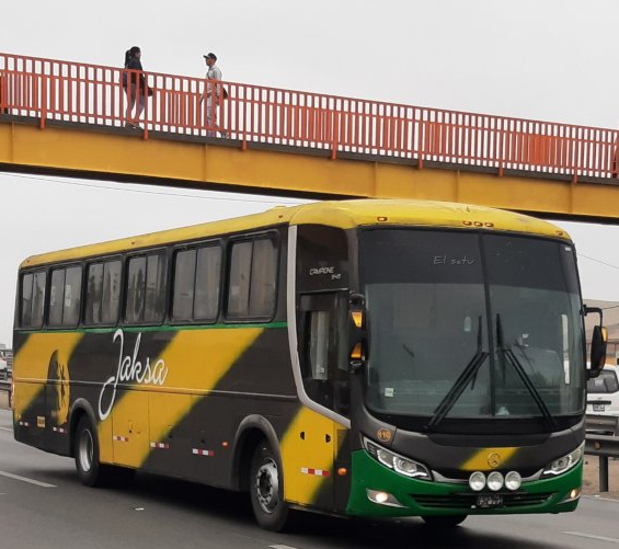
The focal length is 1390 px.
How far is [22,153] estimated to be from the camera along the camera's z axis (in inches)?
935

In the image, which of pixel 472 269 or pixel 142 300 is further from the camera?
pixel 142 300

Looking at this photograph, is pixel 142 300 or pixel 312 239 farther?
pixel 142 300

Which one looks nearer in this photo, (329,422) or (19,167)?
(329,422)

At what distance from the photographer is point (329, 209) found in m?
12.2

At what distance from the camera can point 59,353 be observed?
61.8ft

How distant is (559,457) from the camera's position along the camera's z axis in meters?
11.6

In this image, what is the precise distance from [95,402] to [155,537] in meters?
5.38

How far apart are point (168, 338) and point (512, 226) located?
473 centimetres

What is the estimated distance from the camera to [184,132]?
25151mm

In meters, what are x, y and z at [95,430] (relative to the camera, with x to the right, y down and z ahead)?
(-2.68, 1.95, 17.38)

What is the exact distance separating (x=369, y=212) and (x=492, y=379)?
5.81ft

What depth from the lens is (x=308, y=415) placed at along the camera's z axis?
12.0m

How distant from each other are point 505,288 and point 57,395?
8.82 metres

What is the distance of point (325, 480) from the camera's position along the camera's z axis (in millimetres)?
11683

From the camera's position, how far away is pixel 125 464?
16.3 m

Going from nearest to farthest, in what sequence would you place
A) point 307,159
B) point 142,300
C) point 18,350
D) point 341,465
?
point 341,465, point 142,300, point 18,350, point 307,159

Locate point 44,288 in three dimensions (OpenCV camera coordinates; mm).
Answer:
(-3769, 202, 19695)

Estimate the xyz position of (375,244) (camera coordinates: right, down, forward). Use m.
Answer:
(0.55, -0.25, 11.67)

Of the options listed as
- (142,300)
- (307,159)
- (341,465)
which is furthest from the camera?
(307,159)

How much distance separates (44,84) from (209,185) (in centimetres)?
376

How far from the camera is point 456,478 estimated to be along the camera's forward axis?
11181 millimetres

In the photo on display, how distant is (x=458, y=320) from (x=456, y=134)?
54.5 ft
